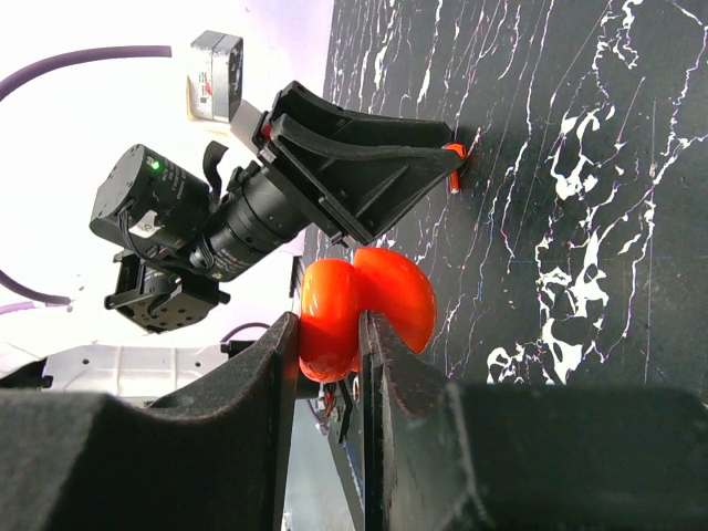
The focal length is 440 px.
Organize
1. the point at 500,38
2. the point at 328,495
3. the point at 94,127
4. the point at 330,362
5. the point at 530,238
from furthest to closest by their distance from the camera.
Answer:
the point at 94,127, the point at 328,495, the point at 500,38, the point at 530,238, the point at 330,362

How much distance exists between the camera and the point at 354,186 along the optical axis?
288 millimetres

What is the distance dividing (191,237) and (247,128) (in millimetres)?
94

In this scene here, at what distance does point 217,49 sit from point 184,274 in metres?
0.17

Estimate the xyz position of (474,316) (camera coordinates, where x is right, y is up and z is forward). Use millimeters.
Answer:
(77, -31, 283)

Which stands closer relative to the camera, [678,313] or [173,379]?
[678,313]

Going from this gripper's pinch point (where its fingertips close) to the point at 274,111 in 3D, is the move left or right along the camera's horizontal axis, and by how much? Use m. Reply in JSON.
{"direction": "left", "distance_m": 0.045}

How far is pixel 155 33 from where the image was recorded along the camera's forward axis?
63.3 centimetres

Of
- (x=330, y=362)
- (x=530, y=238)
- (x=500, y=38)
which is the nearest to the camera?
(x=330, y=362)

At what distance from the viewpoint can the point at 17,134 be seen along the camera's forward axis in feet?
2.12

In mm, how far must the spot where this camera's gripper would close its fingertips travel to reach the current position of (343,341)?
14

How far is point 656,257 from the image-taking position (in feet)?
0.55

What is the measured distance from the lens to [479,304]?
27.8cm

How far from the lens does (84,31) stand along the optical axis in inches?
24.05

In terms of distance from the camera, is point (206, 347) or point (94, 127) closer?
point (206, 347)

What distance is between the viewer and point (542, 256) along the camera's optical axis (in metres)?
0.23

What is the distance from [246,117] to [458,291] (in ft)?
0.59

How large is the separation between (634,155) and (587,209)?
3.0cm

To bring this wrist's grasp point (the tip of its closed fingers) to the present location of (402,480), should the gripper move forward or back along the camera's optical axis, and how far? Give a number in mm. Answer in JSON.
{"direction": "back", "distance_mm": 89}

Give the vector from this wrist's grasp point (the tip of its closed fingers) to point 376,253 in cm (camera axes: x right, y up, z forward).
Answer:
(1.6, 2.2, 0.5)

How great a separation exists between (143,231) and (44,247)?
1.897 ft

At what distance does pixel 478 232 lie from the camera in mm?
281

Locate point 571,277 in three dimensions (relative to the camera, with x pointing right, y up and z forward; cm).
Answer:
(10.3, -0.4, 20.7)

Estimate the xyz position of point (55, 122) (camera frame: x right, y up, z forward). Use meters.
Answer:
(-0.453, 0.223, 0.651)

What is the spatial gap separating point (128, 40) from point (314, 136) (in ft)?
1.76

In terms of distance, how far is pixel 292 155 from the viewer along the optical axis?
0.26 metres
